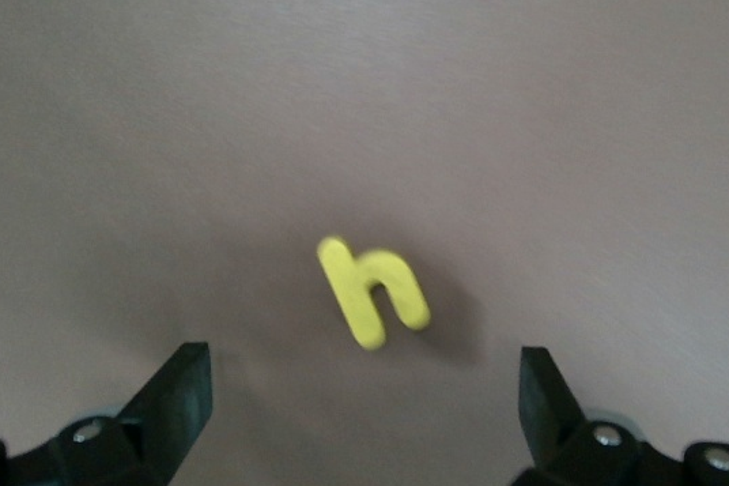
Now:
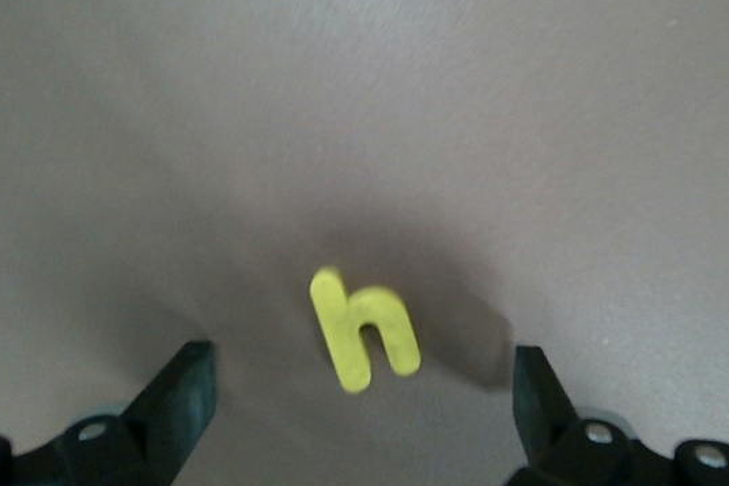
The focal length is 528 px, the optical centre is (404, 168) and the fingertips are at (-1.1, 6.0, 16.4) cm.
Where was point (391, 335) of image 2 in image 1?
[399, 292]
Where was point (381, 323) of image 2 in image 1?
[389, 281]
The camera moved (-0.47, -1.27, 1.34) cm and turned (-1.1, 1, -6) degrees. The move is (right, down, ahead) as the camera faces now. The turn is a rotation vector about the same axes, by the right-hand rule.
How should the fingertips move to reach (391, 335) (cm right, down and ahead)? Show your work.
In image 1: (399, 292)
Lens distortion: small
Without the rotation = (399, 292) rotated by (1.1, -1, 6) degrees = (377, 280)
Parallax in y = 280 − 335 = -55 px
Pixels from centre = 280 − 168 = 112 px
Depth = (focal length × move down − pixels from centre × move ahead) ÷ parallax = (528 × (-1.27) − 112 × 1.34) ÷ (-55) = (-670.56 − 150.08) ÷ (-55) = -820.64 ÷ (-55) = 14.9 cm
Right of the camera = (x − centre x) × depth ÷ focal length = (391 − 404) × 14.9 ÷ 528 = -0.4 cm
Down from the camera = (y − centre y) × depth ÷ focal length = (335 − 168) × 14.9 ÷ 528 = 4.7 cm
From the fingertips = (right, down, depth) − fingertips = (-0.4, 4.7, 14.9) − (-1.1, 6.0, 16.4) = (0.7, -1.3, -1.5) cm
Is that point where the fingertips would close? maybe
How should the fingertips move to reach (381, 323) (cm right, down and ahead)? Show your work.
In image 1: (389, 281)
Lens distortion: small
Without the rotation = (389, 281) rotated by (1.1, -1, 6) degrees = (369, 268)
Parallax in y = 268 − 323 = -55 px
Pixels from centre = 268 − 168 = 100 px
Depth = (focal length × move down − pixels from centre × move ahead) ÷ parallax = (528 × (-1.27) − 100 × 1.34) ÷ (-55) = (-670.56 − 134) ÷ (-55) = -804.56 ÷ (-55) = 14.6 cm
Right of the camera = (x − centre x) × depth ÷ focal length = (381 − 404) × 14.6 ÷ 528 = -0.6 cm
Down from the camera = (y − centre y) × depth ÷ focal length = (323 − 168) × 14.6 ÷ 528 = 4.3 cm
From the fingertips = (right, down, depth) − fingertips = (-0.6, 4.3, 14.6) − (-1.1, 6.0, 16.4) = (0.5, -1.7, -1.8) cm
Is that point where the fingertips would close? no
